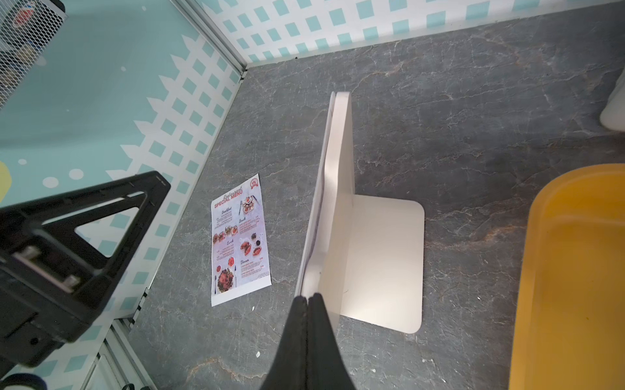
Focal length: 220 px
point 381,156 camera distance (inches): 13.7
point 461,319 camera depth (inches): 9.4
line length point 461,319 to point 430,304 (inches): 1.2
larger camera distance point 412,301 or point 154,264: point 154,264
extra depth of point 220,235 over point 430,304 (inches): 8.1
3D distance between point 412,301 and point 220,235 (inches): 14.5
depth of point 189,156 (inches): 24.6
